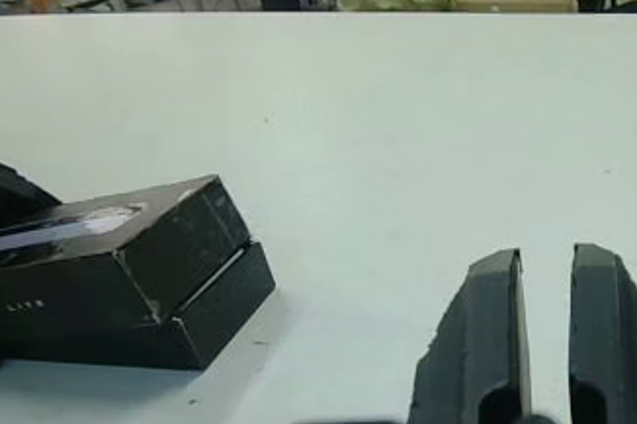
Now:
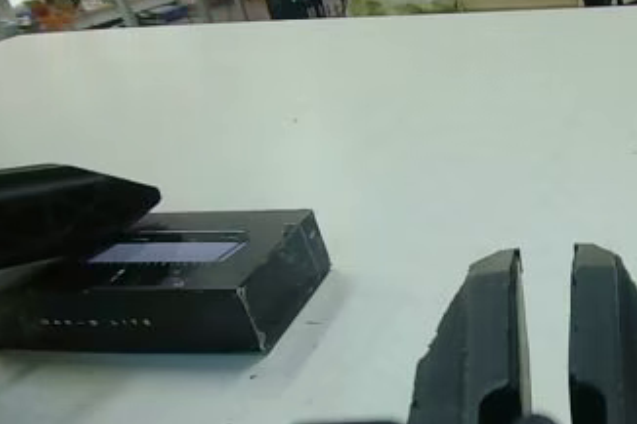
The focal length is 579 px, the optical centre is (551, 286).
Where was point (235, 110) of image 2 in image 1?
[207, 105]
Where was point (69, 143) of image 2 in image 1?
[32, 134]
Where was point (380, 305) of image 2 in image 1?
[336, 325]
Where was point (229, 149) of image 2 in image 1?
[197, 147]
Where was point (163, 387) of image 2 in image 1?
[100, 408]
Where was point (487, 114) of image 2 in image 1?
[466, 120]
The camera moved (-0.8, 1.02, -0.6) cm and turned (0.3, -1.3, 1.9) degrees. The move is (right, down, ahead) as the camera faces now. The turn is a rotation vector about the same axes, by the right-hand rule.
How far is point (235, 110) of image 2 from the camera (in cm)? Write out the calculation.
In image 1: (207, 105)
Lens distortion: small
Corrected for the turn = (207, 105) rotated by (-0.3, 1.3, -1.9) degrees = (219, 122)
Shift in x = 219 - 235 = -16 px
Pixels from centre = 219 - 551 = -332 px
Depth = (focal length · move right - pixels from centre · move ahead) / shift = (579 · (-0.8) - (-332) · (-0.6)) / (-16) = (-463.2 - 199.2) / (-16) = -662.4 / (-16) = 41.4 cm
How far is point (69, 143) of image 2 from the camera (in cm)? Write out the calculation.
In image 1: (32, 134)
Lens distortion: too large to triangulate
Depth ≈ 38.8 cm
